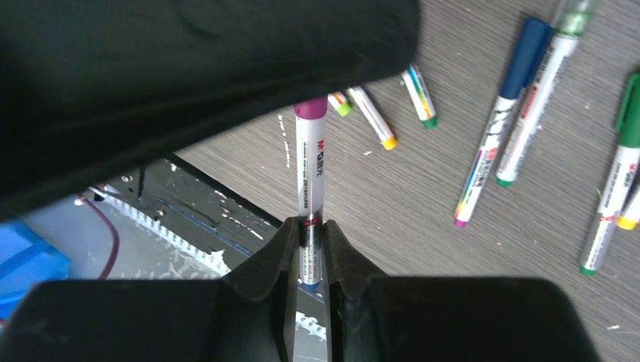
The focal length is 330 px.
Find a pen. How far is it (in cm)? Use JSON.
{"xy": [534, 37], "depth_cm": 16.7}
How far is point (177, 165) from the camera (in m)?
0.334
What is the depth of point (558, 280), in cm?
24.8
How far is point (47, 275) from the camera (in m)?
0.527
